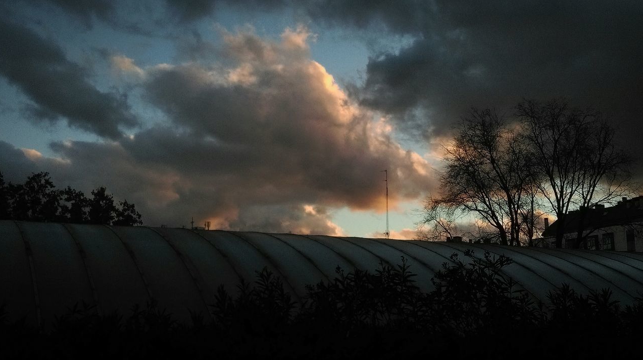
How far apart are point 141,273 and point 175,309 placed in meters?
1.56

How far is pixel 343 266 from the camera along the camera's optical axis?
1764 cm

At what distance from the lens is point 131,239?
1598cm

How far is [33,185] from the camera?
50.5m

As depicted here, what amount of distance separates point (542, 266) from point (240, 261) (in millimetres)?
12671

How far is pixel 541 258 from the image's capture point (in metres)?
23.6

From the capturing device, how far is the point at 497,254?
20.9 metres

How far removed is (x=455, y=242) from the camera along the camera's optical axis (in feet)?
83.1

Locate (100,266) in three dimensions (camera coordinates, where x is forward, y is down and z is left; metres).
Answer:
(13.79, 2.19, 5.58)

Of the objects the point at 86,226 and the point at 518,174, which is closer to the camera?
the point at 86,226

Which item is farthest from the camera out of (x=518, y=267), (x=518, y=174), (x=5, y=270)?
(x=518, y=174)

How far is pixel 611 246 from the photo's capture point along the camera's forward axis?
7821 centimetres

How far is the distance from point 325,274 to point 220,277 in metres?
3.44

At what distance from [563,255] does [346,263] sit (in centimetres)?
1280

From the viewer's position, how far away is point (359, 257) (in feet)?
61.8

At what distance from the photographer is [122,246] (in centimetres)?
1520

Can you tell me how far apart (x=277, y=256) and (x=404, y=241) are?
747cm

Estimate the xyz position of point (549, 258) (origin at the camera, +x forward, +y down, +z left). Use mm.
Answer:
(23943, 3447, -9995)

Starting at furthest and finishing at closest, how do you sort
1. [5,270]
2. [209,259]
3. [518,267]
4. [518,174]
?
1. [518,174]
2. [518,267]
3. [209,259]
4. [5,270]

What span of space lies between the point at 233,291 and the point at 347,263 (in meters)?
4.72

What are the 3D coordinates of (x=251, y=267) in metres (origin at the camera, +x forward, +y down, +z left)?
(15.95, 2.58, 2.05)

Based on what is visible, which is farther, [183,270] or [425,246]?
[425,246]

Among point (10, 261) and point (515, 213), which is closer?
point (10, 261)
